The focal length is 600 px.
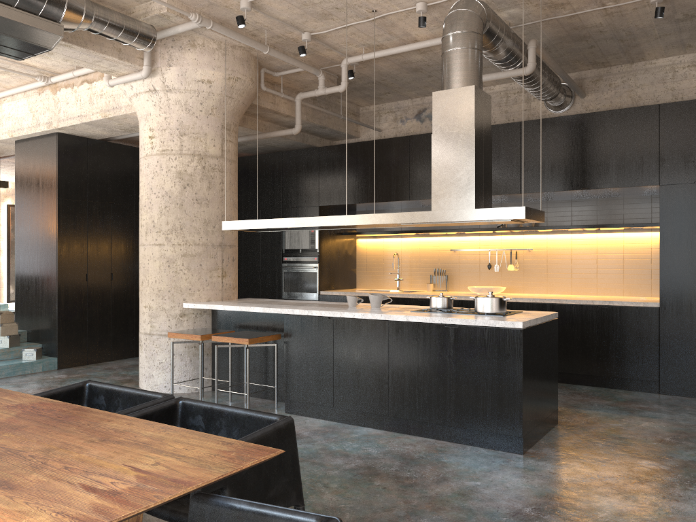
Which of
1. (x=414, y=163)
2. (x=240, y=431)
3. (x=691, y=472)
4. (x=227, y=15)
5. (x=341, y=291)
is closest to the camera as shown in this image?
(x=240, y=431)

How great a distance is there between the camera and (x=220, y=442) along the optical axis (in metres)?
2.08

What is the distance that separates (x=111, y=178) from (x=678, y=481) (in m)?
7.44

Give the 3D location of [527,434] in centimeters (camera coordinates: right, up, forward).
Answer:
(130, -126, 437)

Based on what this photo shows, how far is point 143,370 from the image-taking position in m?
6.48

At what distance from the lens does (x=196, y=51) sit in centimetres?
612

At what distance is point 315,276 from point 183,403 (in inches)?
232

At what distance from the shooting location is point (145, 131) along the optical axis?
254 inches

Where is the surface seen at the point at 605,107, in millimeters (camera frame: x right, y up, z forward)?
(3207, 1919, 7513)

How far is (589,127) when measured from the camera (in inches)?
261

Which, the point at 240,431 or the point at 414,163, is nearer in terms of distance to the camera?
the point at 240,431

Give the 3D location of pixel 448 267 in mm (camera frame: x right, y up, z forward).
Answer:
(1446, -93, 8637)

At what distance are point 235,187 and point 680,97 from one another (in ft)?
17.3

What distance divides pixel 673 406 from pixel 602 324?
112 centimetres

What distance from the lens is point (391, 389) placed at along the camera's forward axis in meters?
4.86

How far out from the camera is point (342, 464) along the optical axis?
410 centimetres

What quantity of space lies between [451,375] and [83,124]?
539cm

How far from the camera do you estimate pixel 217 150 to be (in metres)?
6.49

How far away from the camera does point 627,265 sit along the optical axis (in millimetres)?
7366

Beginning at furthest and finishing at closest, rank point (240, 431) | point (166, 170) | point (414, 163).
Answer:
1. point (414, 163)
2. point (166, 170)
3. point (240, 431)

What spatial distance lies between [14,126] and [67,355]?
310cm

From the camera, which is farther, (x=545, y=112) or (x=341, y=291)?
(x=341, y=291)

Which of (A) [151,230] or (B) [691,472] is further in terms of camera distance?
(A) [151,230]
